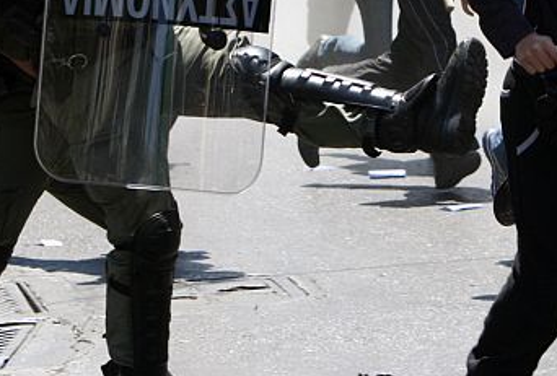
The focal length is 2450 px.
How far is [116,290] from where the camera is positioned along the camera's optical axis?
5573 mm

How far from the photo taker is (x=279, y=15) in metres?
15.8

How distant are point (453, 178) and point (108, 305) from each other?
385 cm

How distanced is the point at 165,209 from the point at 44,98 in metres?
0.40

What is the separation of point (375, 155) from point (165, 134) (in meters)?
0.56

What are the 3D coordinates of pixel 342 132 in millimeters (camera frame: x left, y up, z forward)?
(-143, 123, 5451)

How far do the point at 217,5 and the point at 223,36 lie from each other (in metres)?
0.09

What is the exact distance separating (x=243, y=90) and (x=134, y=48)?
0.27 metres

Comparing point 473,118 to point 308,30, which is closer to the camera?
point 473,118

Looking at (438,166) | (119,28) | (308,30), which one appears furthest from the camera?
(308,30)

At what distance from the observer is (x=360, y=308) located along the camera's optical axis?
7.31 meters

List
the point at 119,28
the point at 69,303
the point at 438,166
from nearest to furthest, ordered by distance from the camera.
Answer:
1. the point at 119,28
2. the point at 69,303
3. the point at 438,166

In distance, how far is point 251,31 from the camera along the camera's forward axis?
526 cm

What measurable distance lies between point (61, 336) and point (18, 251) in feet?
4.58

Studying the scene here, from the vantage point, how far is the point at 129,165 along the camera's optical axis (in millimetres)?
5372

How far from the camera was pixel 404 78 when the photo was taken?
9.21m

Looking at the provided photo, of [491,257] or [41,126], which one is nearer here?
[41,126]

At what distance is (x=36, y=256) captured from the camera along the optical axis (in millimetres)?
8456

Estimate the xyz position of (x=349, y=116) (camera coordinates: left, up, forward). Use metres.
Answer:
(-0.16, 0.16, 5.45)

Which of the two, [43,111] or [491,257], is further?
[491,257]

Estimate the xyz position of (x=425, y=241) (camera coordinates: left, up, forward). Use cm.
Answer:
(-50, -18, 839)

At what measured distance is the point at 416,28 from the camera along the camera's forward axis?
30.5 ft

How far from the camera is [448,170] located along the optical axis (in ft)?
30.6
